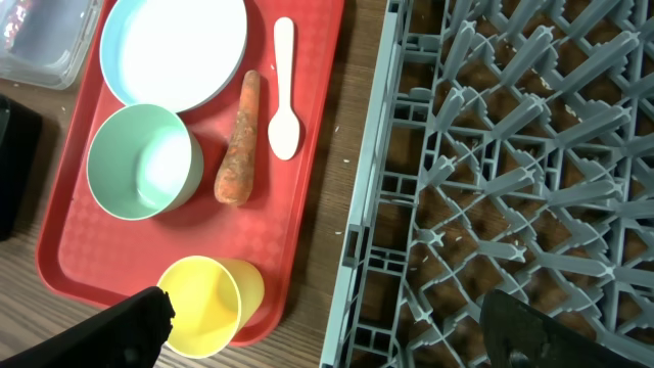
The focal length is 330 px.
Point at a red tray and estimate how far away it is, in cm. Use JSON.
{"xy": [105, 256], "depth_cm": 37.1}
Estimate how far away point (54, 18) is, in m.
0.427
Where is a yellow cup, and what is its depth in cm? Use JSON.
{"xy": [212, 286], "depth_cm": 30.6}
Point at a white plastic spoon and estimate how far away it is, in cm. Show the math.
Location: (284, 123)
Edge pixels: (282, 159), (290, 20)
Size in pixels = √((290 - 282)² + (159 - 20)²) = 139 px
Real size ≈ 15.5 cm
Depth = focal length × real size / size in pixels = 330 × 15.5 / 139 = 36.8 cm
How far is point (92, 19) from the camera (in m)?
0.415
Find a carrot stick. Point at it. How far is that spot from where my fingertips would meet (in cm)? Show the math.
Where the fingertips would meet: at (323, 305), depth ≈ 9.5 cm
Carrot stick: at (235, 178), depth ≈ 31.8 cm
Ahead = object depth - fingertip depth = 31.8 - 9.5 = 22.3 cm
Right of the fingertips ≈ -8.4 cm
Down from the fingertips ≈ -4.0 cm
Total distance = √(ahead² + right² + down²) = √(22.3² + (-8.4)² + (-4.0)²) = 24.2 cm
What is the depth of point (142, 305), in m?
0.082
